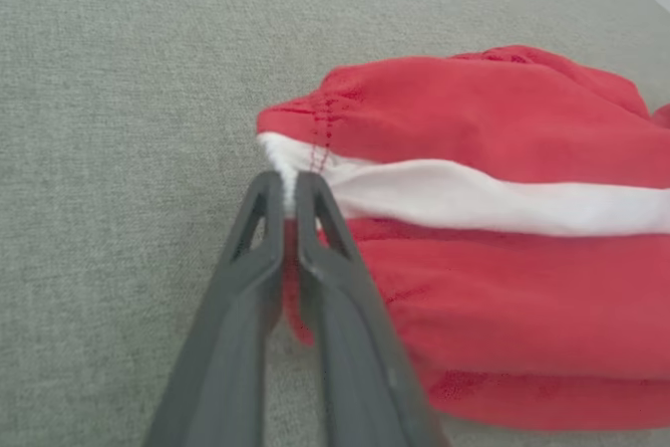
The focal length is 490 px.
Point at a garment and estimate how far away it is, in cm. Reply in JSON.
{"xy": [529, 242], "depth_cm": 14.6}
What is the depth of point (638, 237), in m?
0.163
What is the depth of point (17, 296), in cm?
12.7
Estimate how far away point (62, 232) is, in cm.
14.0
